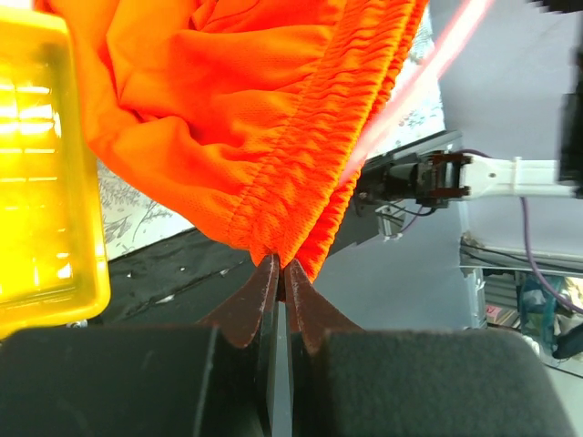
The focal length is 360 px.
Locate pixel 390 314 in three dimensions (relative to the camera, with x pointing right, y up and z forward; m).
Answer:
(0.204, -0.178, 0.685)

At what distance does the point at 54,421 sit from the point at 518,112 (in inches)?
33.94

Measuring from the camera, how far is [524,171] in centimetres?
48.0

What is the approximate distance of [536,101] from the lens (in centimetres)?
67.1

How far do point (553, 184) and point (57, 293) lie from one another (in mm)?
595

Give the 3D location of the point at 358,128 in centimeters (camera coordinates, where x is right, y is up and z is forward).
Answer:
(3.0, 3.8, 14.4)

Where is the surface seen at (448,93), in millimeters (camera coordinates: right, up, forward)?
(366, 287, 790)

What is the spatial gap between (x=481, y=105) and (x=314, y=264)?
0.78 meters

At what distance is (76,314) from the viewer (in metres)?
0.32

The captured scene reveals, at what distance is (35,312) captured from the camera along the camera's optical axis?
319 millimetres

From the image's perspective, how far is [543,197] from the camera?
1.572ft

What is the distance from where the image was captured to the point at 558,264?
714 millimetres

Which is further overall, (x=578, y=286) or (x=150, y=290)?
(x=578, y=286)

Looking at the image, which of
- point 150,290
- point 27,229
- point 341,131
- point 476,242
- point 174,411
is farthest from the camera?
point 476,242

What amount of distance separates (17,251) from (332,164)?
317 mm

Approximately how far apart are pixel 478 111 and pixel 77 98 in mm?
760

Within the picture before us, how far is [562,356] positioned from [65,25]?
3.977 ft

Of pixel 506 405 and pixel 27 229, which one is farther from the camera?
pixel 27 229

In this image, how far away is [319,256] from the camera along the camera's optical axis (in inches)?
5.65

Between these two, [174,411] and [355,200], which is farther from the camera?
[355,200]

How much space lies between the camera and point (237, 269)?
467 millimetres

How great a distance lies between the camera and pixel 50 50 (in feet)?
0.99

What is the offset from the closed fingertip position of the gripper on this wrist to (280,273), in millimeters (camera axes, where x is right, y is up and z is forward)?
(0, -1, -17)

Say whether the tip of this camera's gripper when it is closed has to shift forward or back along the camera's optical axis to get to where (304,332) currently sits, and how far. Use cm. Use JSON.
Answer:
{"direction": "back", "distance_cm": 7.7}

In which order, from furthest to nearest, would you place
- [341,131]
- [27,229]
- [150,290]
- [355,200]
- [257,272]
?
1. [355,200]
2. [150,290]
3. [27,229]
4. [341,131]
5. [257,272]

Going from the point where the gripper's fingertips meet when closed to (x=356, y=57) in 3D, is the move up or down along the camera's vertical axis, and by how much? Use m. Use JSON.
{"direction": "up", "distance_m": 0.089}

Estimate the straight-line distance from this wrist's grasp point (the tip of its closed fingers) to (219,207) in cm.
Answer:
3.9
